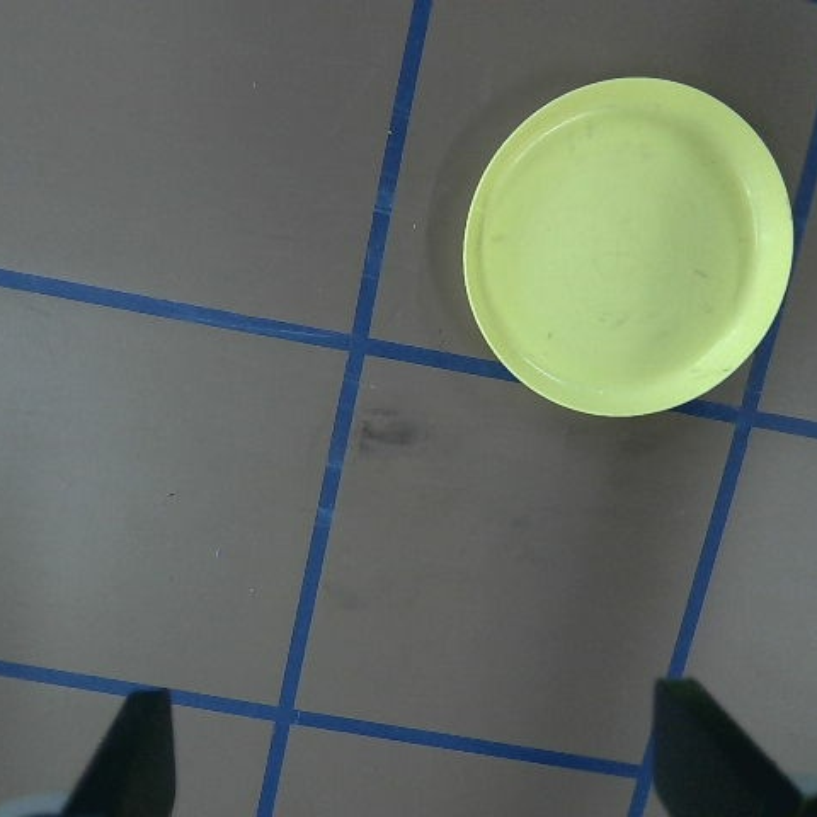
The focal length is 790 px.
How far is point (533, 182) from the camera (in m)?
0.444
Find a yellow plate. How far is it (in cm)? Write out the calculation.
Location: (628, 230)
Edges: (628, 79), (628, 414)
Span in the image = 414 - 79 = 335 px
Real span ≈ 18.5 cm
Distance = focal length × real span / span in the image = 790 × 18.5 / 335 = 43.6 cm
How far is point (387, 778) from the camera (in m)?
0.508
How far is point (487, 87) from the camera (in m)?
0.439
